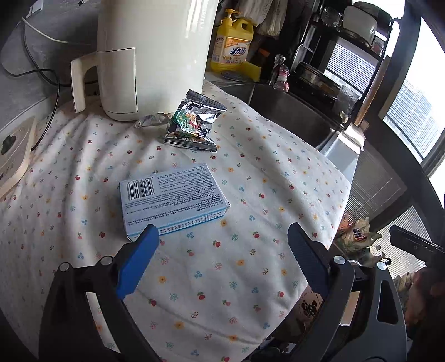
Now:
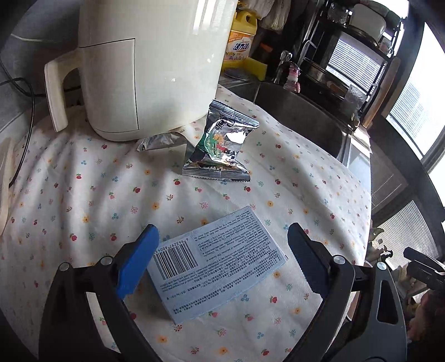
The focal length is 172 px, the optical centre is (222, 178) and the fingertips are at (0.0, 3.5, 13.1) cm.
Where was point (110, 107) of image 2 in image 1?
[117, 95]
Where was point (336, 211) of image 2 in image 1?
[297, 184]
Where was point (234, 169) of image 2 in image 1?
[203, 141]
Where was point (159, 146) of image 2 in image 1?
[150, 123]
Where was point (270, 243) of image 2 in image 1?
[215, 189]
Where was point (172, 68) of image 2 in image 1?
[164, 67]
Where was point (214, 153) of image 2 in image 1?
[186, 126]
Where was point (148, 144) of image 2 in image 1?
[143, 122]
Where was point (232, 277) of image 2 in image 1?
[176, 206]
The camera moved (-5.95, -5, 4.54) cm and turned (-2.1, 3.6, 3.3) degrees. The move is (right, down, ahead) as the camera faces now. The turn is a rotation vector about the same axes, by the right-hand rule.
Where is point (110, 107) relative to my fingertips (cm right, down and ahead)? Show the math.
Match in image 1: (117, 95)
Lens distortion: too large to triangulate
Depth by eye ≈ 14.7 cm
Right of the camera ≈ -12.3 cm
Down from the camera ≈ -7.8 cm
Offset = (right, down, depth) - fingertips = (-12.3, -7.8, 14.7) - (0.0, 3.5, 13.1) = (-12.3, -11.3, 1.6) cm
Is that point where the fingertips would close? no
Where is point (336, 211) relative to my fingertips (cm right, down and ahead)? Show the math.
Match in image 1: (297, 184)
Lens distortion: too large to triangulate
Depth by eye ≈ 19.0 cm
Right of the camera ≈ 15.4 cm
Down from the camera ≈ 4.5 cm
Offset = (right, down, depth) - fingertips = (15.4, 4.5, 19.0) - (0.0, 3.5, 13.1) = (15.4, 1.0, 5.9) cm
Is that point where the fingertips would close? no
